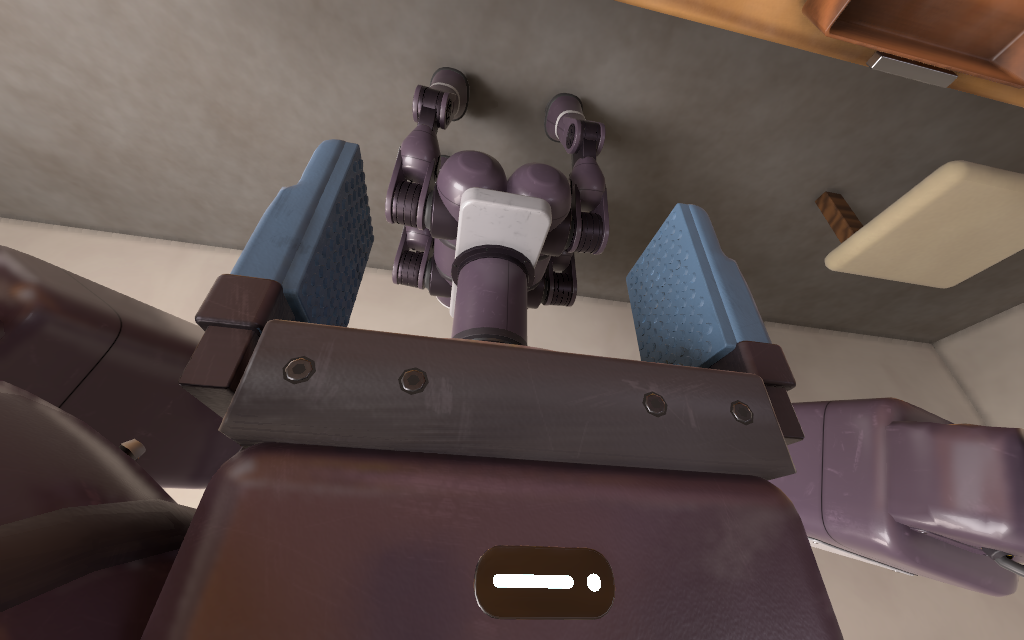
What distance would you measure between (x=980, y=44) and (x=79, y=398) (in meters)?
0.811

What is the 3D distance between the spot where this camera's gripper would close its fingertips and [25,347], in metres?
0.259

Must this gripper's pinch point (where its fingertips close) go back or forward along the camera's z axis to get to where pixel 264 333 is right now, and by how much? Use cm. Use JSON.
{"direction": "back", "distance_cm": 6.5}

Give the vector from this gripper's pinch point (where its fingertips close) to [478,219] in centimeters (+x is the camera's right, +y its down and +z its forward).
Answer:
(-6.8, -16.9, 63.5)

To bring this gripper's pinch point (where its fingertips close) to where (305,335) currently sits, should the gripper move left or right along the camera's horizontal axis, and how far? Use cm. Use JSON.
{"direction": "left", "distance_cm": 3.6}

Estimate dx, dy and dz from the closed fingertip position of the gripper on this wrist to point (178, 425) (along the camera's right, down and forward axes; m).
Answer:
(-0.233, 0.106, 0.137)

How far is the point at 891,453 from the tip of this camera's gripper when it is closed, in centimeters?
29.6

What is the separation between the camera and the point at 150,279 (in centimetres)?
155.5

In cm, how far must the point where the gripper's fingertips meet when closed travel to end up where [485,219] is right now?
65.9

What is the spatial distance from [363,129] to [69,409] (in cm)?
124.0

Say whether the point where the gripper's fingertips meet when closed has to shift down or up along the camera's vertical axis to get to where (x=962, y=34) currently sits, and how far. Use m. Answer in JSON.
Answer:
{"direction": "up", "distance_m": 0.253}

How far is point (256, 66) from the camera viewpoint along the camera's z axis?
1082 mm

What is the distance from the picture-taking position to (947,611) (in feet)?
4.755

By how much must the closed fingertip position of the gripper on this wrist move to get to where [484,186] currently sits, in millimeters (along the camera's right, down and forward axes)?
(-57, -236, 639)

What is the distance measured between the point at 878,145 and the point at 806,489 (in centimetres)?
154.3

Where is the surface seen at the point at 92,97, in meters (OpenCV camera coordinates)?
(-1.281, -0.680, 1.162)

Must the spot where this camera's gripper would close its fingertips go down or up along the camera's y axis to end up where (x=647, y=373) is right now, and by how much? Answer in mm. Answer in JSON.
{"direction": "down", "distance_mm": 43}

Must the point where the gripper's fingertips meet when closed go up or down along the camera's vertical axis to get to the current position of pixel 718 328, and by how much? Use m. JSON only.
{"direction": "down", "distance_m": 0.035}

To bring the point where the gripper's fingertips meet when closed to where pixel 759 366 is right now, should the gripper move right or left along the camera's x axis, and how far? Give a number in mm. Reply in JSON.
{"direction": "right", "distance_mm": 55}

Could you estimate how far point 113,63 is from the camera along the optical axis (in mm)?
1082
